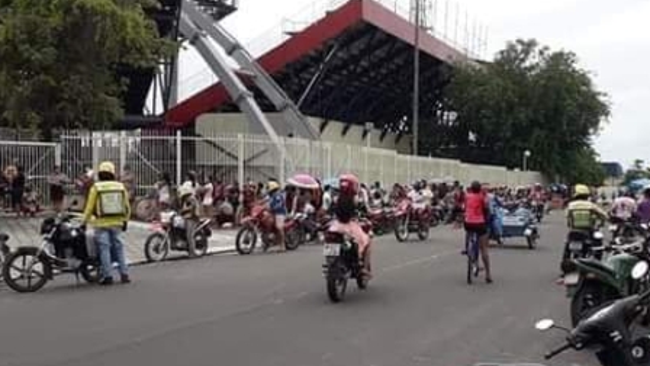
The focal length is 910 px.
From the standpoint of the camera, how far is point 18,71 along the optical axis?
30365 millimetres

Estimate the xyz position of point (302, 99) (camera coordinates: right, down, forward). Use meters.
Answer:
(-1.33, -5.00, 55.01)

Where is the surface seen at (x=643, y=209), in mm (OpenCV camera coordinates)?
(5661, 475, 15842)

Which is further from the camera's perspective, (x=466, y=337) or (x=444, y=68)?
(x=444, y=68)

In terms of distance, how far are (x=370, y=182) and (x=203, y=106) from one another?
1658cm

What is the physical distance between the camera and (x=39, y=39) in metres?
29.2

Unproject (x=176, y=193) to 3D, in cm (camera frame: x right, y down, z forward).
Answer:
(-429, 32, 2684)

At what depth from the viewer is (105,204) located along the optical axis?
46.8 feet

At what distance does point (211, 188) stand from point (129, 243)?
471cm

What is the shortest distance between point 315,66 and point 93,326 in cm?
4564

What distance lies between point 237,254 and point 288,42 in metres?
33.1

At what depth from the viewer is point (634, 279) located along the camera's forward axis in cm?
821

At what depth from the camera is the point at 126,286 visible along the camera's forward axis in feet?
45.9

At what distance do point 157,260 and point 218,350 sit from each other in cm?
988

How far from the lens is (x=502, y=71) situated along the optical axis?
6852 cm

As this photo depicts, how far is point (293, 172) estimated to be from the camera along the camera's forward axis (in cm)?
3051

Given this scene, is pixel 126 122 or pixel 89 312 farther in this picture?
pixel 126 122

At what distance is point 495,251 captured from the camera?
69.6 feet

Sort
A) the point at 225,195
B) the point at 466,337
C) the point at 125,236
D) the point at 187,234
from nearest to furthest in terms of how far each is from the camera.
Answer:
the point at 466,337 < the point at 187,234 < the point at 125,236 < the point at 225,195

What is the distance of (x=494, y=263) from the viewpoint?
59.1ft

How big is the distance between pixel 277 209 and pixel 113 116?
12870mm

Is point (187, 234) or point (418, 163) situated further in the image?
point (418, 163)

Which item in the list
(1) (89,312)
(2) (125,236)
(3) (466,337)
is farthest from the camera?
(2) (125,236)
